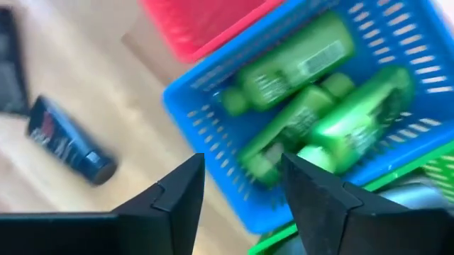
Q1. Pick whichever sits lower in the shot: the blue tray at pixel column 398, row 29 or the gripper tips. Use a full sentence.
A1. In the shot, the gripper tips appear lower than the blue tray at pixel column 398, row 29.

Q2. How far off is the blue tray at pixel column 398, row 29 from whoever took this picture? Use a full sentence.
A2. The estimated depth of the blue tray from the camera is 14.1 centimetres.

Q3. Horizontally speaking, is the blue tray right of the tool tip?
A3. Yes.

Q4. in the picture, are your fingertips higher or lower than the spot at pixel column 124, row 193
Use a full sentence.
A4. In the picture, the fingertips appear higher than the spot at pixel column 124, row 193.

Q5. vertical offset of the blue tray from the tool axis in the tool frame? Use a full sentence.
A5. In the tool frame, the up-or-down offset from the tool line to the blue tray is 6.3 centimetres up.

